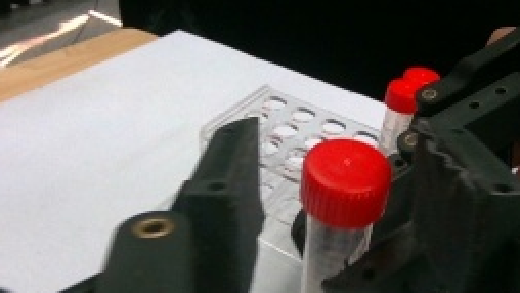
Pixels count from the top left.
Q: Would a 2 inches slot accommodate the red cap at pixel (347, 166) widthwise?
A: Yes.
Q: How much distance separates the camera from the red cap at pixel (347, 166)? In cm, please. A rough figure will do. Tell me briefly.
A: Along the camera's viewing axis, the red cap at pixel (347, 166) is 12 centimeters out.
